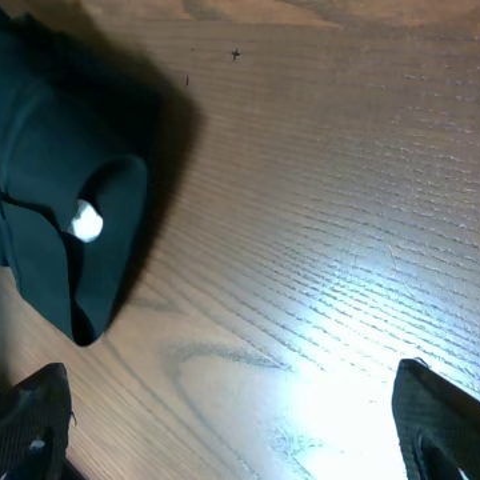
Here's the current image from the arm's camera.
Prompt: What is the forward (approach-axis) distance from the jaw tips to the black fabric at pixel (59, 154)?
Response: 19.1 centimeters

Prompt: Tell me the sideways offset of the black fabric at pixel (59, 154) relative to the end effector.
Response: Left: 10.5 centimeters

